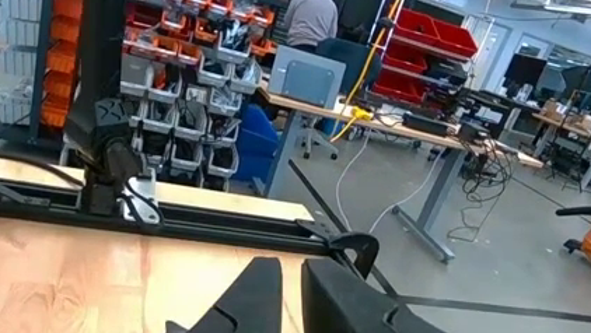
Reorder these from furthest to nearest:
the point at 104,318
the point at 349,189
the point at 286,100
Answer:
1. the point at 349,189
2. the point at 286,100
3. the point at 104,318

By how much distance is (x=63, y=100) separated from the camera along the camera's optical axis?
240.7cm

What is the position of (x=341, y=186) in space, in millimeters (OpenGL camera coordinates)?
(340, -159, -3549)

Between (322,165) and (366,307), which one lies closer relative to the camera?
(366,307)

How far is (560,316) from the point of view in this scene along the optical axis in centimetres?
274.5

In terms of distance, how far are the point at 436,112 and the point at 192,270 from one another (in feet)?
8.701

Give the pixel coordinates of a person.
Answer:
[314,13]

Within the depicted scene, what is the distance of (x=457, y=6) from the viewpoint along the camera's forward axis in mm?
5361

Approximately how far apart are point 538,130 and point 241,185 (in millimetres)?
4070

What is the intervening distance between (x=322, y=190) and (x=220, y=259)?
277.0cm

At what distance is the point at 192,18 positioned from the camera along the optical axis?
2095 mm

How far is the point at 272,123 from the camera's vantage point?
302.9 centimetres

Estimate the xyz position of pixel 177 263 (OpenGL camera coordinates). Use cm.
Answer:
(-15.8, -12.9, -58.3)

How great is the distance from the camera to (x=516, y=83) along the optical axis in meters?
5.127

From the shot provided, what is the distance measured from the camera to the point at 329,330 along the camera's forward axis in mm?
80

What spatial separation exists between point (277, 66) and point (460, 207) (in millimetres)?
2417

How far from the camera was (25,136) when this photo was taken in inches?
93.50

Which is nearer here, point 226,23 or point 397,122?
point 226,23
